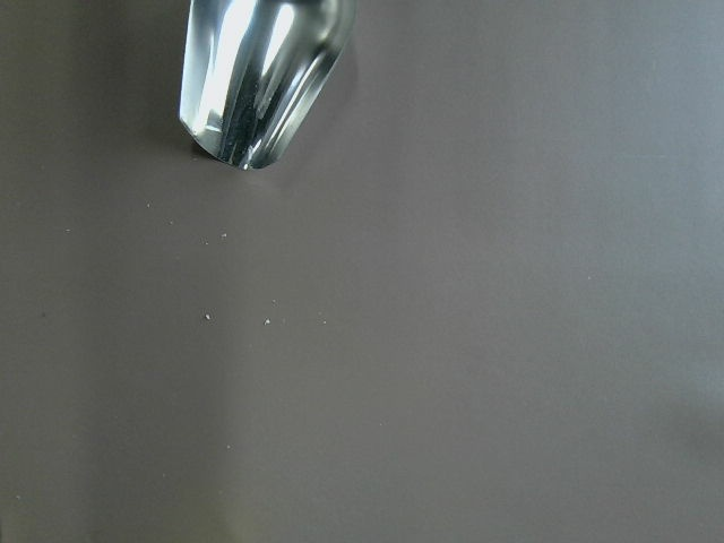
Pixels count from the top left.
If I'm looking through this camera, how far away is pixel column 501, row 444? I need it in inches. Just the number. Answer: 14
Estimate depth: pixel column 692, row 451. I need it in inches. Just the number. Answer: 14
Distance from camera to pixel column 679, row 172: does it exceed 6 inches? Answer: Yes
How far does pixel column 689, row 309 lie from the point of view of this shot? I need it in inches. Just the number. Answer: 14
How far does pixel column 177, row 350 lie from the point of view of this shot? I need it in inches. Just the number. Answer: 14
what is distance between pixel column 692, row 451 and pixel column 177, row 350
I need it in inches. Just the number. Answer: 14
